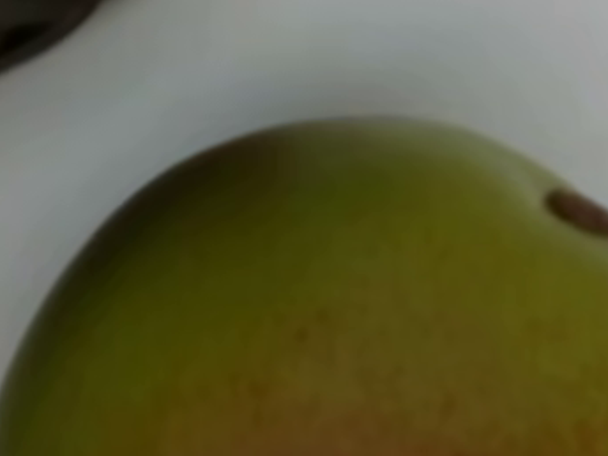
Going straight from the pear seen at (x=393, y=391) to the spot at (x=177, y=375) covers 1.6 cm.
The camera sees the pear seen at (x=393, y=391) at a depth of 7.5 cm.
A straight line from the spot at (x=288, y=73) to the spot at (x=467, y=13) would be 2.4 cm long.
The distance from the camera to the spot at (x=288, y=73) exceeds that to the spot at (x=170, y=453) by 6.3 cm.
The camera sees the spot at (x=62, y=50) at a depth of 14.1 cm.
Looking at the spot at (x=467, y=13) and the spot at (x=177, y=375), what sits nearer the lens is the spot at (x=177, y=375).
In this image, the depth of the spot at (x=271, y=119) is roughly 14.0 cm.
